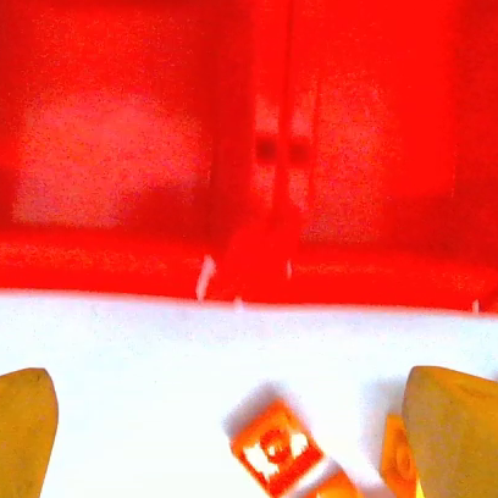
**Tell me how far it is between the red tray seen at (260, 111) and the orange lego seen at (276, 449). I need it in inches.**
6.1 inches or so.

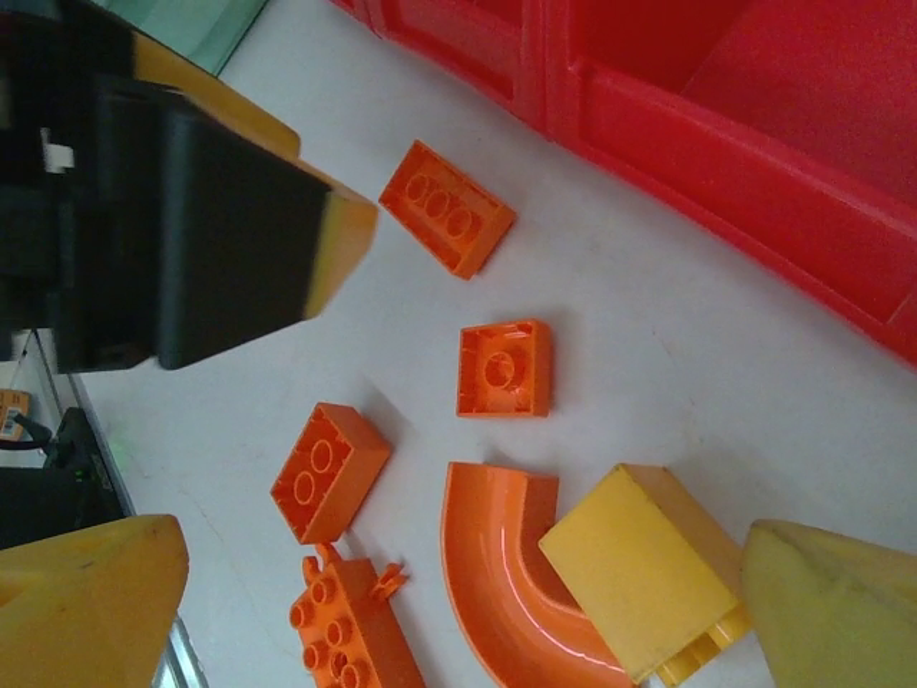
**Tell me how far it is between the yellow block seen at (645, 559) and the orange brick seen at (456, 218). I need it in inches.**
5.6 inches or so.

